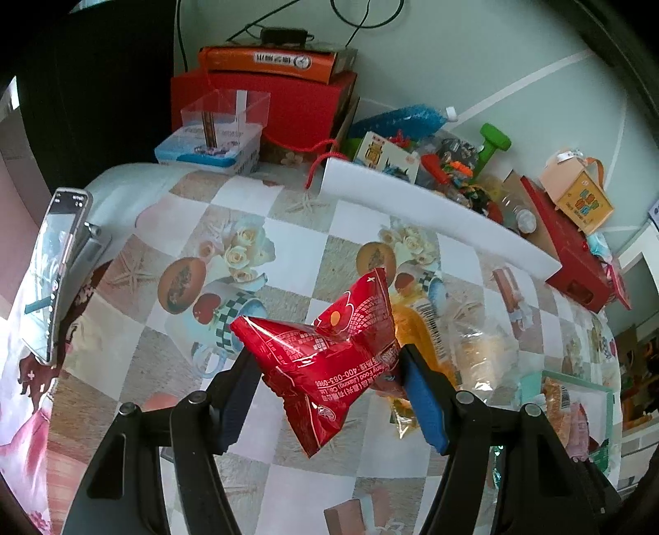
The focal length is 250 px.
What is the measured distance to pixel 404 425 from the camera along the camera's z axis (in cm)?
16.1

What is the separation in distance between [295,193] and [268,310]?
13.5 centimetres

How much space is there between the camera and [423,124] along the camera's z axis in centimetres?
38.8

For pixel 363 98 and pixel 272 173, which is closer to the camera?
pixel 272 173

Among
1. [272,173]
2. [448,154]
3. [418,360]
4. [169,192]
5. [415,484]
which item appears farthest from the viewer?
[448,154]

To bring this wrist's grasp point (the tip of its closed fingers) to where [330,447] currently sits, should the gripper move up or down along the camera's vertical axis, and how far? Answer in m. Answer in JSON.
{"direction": "down", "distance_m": 0.082}

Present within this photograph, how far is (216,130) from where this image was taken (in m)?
0.262

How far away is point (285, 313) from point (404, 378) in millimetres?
119

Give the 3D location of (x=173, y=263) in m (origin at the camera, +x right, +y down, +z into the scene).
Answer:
(-0.135, -0.017, 0.191)

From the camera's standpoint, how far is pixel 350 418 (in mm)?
167

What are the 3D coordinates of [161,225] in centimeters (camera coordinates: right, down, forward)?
(-16.0, -5.5, 20.0)

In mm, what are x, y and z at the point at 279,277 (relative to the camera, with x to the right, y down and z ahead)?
(-40, -4, 209)

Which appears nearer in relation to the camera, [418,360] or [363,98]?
[418,360]

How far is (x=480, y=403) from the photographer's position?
64mm

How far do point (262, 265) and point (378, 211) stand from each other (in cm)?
16.1

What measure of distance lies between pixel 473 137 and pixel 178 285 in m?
0.619

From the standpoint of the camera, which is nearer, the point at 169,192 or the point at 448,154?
the point at 169,192

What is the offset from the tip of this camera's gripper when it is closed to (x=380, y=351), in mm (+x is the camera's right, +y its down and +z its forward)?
(21, -8, -34)

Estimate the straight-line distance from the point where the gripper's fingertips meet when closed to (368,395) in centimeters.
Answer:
7.6

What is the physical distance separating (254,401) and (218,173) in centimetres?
25.3

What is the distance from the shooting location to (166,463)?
0.118 metres

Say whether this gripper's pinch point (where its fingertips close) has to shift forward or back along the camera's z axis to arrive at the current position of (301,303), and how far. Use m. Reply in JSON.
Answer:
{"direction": "forward", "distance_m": 0.073}

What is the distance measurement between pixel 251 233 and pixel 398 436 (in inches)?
8.40

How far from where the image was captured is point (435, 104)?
16.00 inches

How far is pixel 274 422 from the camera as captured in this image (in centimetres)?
15.5

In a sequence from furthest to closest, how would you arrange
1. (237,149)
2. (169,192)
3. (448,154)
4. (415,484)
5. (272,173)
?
(448,154) → (272,173) → (237,149) → (169,192) → (415,484)

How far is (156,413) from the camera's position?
0.204 feet
